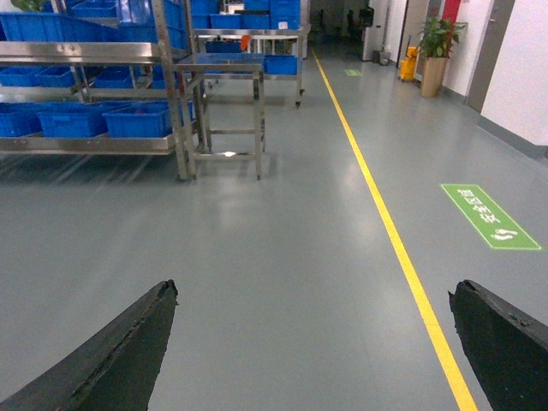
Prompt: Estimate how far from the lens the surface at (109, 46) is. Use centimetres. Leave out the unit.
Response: 188.0

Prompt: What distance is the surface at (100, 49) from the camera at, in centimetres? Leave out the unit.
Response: 188.6

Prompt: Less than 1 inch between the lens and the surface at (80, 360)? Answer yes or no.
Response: No

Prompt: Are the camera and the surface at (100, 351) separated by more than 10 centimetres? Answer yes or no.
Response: No

